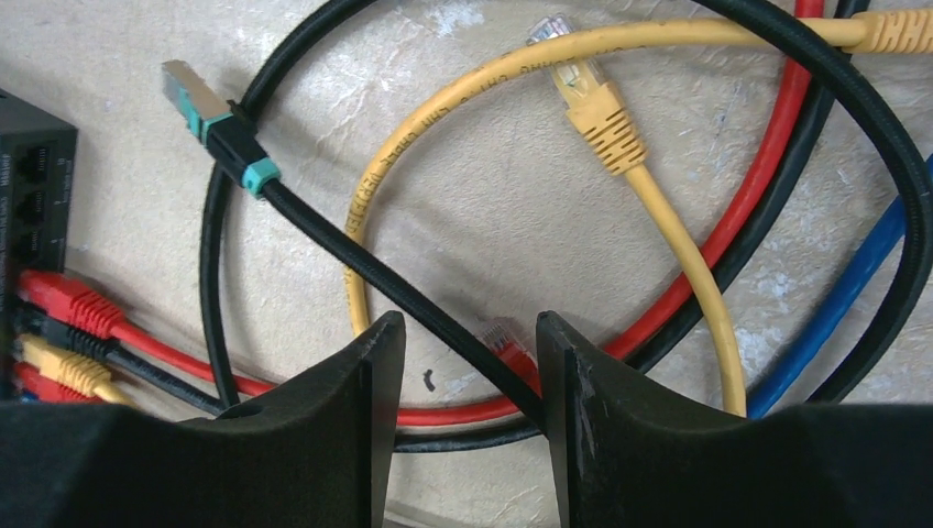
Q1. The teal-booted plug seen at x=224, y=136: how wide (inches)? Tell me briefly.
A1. 0.5 inches wide.

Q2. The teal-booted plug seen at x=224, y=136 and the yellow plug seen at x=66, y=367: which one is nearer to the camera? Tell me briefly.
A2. Looks like the teal-booted plug.

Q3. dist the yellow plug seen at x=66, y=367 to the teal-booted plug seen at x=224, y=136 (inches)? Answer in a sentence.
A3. The distance is about 4.9 inches.

